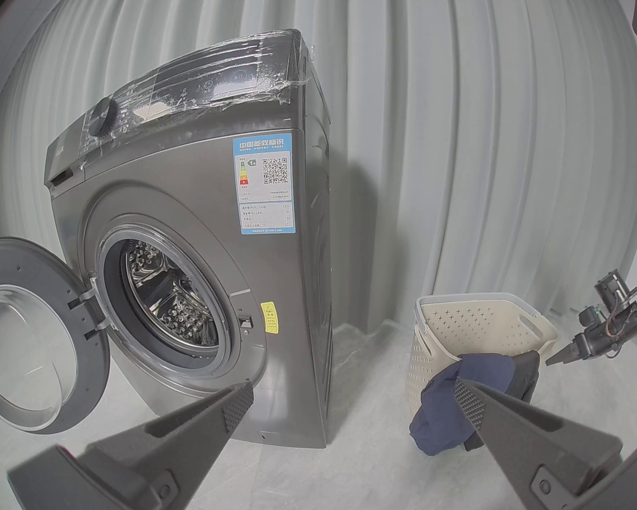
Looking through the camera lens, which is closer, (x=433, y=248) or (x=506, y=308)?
(x=506, y=308)

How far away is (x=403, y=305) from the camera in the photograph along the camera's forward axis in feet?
2.975

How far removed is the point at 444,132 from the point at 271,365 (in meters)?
0.829

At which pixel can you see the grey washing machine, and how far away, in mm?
(200, 231), 271 mm

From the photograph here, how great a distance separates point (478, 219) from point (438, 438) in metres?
0.742

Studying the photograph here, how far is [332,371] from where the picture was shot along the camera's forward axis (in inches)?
29.09

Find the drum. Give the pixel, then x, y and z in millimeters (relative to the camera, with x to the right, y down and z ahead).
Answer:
(168, 297), at (-498, 128, 638)

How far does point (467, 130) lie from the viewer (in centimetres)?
63.0

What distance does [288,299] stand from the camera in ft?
0.930

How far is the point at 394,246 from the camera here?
0.847m

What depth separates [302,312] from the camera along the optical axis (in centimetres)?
28.9

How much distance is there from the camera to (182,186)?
9.73 inches

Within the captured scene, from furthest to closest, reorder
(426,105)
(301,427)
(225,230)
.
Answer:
(426,105), (301,427), (225,230)

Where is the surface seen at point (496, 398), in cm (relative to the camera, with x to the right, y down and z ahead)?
(6.7, 5.4, 5.4)

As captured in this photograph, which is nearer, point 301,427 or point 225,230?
point 225,230

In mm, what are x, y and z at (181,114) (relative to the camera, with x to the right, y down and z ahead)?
(-161, -162, 209)

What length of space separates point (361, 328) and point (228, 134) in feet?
2.955

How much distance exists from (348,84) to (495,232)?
2.723ft

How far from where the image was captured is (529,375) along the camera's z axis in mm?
310
